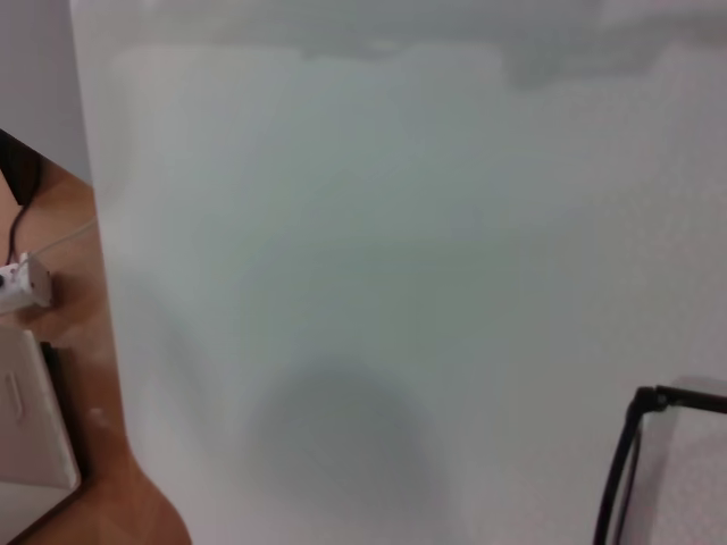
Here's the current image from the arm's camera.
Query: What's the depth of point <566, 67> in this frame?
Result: 27.1 centimetres.
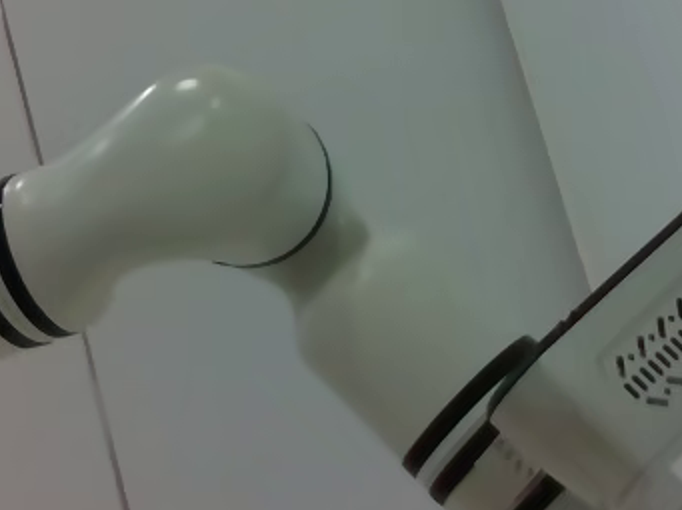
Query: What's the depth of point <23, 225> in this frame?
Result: 40.6 centimetres.
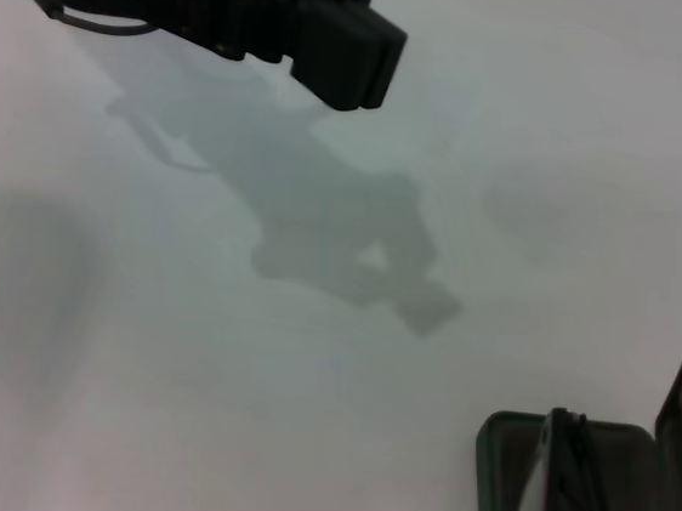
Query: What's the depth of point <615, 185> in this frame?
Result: 35.1 centimetres.
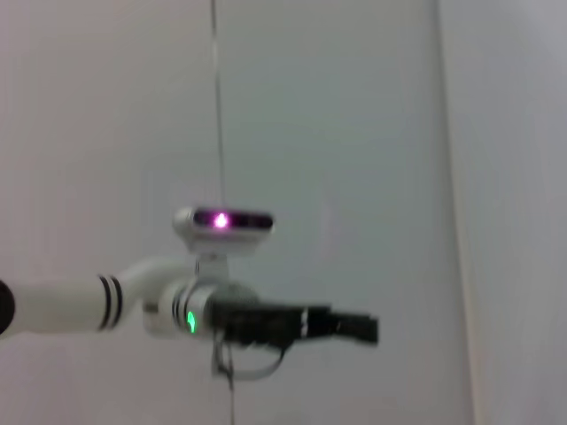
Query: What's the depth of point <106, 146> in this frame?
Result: 74.5 centimetres.
